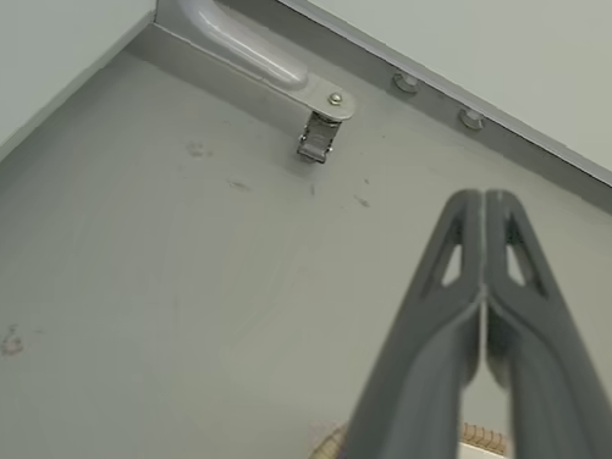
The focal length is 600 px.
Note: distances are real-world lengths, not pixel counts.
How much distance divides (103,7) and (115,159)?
0.151m

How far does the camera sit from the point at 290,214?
0.622 metres

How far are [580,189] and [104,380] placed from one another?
0.623m

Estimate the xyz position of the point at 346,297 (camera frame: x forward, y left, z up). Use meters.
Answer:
(0.592, -0.040, -0.065)

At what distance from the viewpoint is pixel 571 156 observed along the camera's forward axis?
70.5cm

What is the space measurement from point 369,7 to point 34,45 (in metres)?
0.350

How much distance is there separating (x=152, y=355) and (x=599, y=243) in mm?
553

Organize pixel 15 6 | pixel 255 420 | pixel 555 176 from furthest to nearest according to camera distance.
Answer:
1. pixel 555 176
2. pixel 255 420
3. pixel 15 6

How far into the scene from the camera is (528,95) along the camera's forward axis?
662 mm

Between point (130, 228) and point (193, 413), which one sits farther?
point (130, 228)

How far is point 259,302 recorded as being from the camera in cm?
56.6

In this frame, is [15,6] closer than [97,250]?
Yes

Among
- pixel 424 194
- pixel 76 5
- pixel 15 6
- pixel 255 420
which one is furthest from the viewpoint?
pixel 424 194

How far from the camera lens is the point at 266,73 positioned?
603 mm

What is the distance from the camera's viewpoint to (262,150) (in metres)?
0.655

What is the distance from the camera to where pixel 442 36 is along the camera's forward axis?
645mm

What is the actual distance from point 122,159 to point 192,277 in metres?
0.134

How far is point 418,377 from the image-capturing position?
0.071 m

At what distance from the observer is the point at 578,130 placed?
67.0 centimetres

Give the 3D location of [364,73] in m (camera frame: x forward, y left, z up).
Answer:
(0.771, -0.074, 0.203)

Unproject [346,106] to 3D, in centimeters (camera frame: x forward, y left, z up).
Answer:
(61.9, -4.1, 12.7)

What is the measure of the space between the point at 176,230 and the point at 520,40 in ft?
1.320

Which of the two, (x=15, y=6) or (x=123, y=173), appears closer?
(x=15, y=6)
